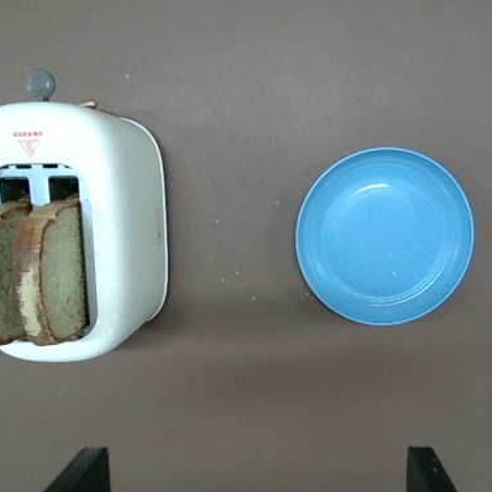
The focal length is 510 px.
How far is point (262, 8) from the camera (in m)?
0.543
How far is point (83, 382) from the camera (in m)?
0.611
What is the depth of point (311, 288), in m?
0.569
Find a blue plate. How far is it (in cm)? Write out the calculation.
Pixel: (385, 236)
Endpoints: (320, 300), (448, 173)
Apparent size = sqrt((448 - 320)^2 + (300 - 173)^2) = 180 px
True size ≈ 20.0 cm
Distance from the camera = focal length * true size / apparent size = 510 * 20.0 / 180 = 56.7 cm
